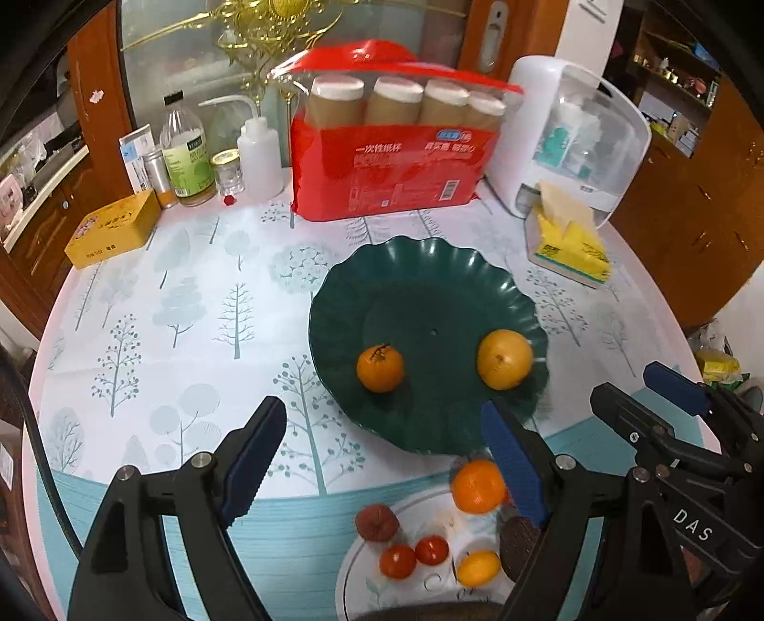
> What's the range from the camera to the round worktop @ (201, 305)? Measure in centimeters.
Around 28.3 cm.
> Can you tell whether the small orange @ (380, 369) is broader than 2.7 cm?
yes
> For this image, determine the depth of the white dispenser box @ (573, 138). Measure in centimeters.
35.1 cm.
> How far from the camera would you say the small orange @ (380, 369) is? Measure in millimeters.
About 230 mm from the camera.
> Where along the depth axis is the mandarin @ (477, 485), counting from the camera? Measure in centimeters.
Depth: 18.6 cm.
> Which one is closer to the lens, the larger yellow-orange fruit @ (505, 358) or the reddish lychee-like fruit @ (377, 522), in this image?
The reddish lychee-like fruit is the nearer one.
